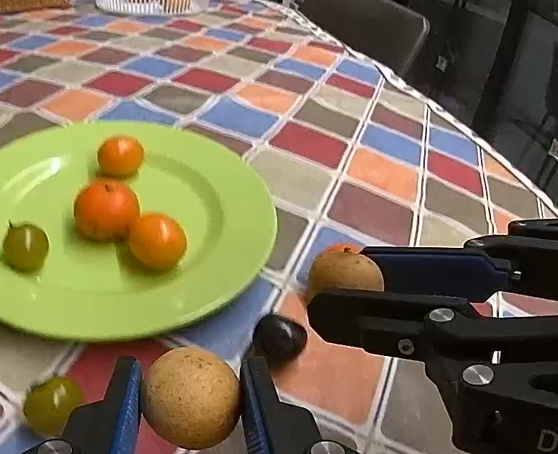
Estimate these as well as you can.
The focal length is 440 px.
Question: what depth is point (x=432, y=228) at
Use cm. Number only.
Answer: 36.1

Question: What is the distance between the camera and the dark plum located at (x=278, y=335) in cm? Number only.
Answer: 21.5

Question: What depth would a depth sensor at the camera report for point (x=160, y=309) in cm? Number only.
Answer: 21.5

